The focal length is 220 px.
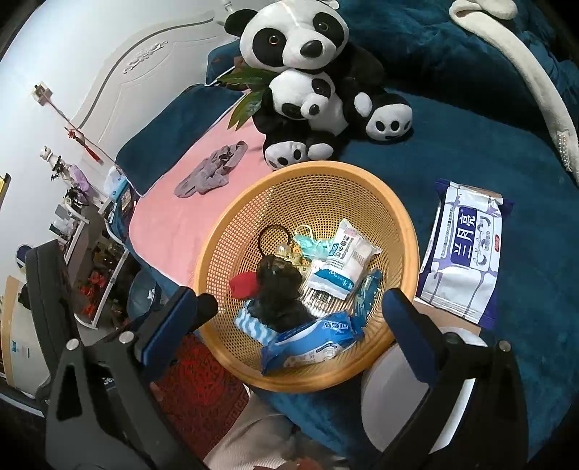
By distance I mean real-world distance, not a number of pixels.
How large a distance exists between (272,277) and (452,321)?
0.196 m

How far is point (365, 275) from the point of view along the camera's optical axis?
0.850ft

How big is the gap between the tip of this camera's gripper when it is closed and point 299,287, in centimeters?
13.7

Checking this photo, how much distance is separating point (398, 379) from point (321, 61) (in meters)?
0.397

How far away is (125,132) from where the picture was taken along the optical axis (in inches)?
30.74

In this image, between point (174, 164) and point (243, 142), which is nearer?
point (243, 142)

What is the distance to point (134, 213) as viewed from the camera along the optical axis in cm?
70.2

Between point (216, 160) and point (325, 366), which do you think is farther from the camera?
point (216, 160)

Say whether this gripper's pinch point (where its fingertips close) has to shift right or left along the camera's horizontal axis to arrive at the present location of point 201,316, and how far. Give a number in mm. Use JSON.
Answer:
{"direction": "left", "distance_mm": 55}

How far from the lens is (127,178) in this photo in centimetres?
75.4

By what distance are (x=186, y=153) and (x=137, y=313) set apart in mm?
738

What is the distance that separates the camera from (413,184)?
0.317m

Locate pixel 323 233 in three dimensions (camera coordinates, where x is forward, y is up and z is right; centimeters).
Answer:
(33.1, -0.5, 5.6)

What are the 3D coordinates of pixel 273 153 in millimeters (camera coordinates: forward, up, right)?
(397, 142, -23)

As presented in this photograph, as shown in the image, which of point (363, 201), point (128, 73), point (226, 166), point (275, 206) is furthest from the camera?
point (128, 73)

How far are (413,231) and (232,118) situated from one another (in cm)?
44.2

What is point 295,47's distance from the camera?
0.259 meters

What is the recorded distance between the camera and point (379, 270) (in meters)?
0.253

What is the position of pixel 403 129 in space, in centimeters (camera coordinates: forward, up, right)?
(34.8, 18.9, 22.2)

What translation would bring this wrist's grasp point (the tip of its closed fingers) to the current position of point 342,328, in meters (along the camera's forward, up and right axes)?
(0.069, -0.060, 0.054)

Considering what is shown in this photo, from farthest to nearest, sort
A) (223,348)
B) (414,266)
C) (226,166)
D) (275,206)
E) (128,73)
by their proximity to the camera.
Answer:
(128,73) → (226,166) → (275,206) → (223,348) → (414,266)

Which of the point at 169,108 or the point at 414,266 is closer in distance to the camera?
the point at 414,266

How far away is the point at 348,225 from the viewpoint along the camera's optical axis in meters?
0.277

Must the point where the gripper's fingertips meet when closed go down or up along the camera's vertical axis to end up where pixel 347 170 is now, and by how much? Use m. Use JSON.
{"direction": "up", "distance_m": 0.106}

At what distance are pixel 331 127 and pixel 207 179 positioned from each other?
32.1 cm

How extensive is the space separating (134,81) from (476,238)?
1.288 meters

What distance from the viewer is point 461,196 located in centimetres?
16.0
